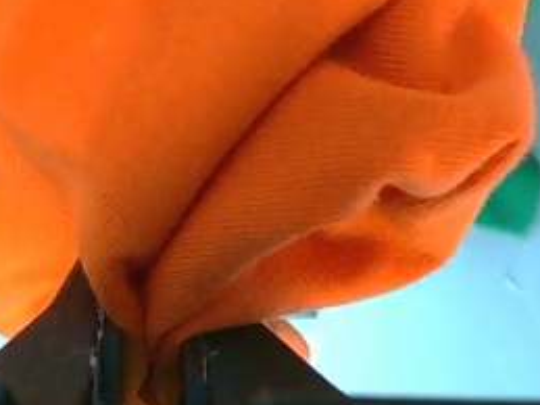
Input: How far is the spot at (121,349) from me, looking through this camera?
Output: approx. 3.9 in
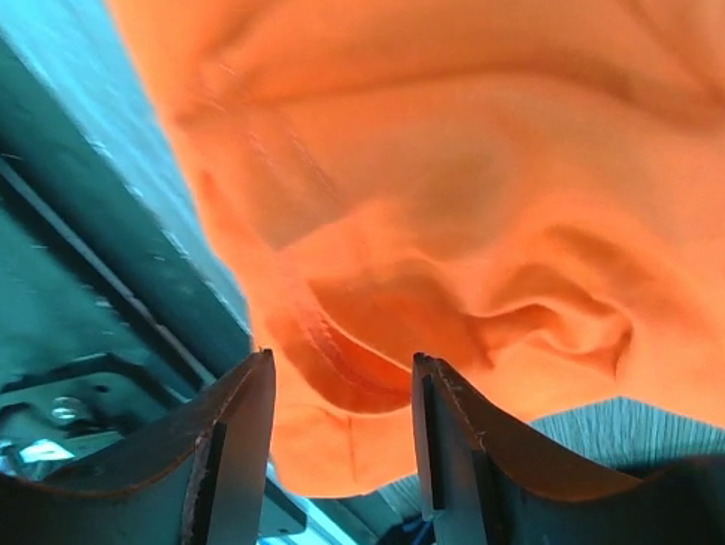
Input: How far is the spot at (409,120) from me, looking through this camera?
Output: approx. 5.1 in
